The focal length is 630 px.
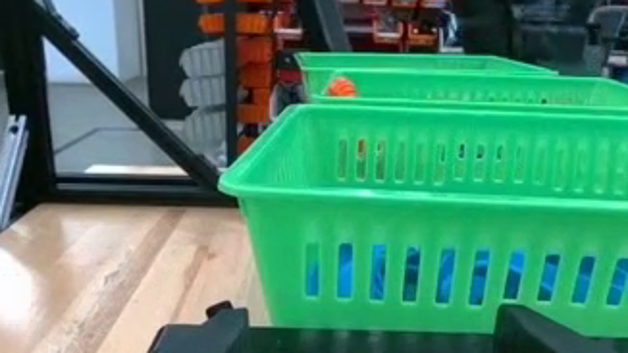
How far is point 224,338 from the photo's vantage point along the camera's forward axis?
0.088m

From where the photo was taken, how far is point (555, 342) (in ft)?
0.283

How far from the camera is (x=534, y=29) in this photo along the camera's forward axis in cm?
58.0

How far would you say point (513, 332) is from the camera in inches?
3.79

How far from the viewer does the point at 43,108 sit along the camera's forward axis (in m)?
0.727

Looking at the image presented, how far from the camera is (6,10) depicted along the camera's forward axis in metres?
0.688
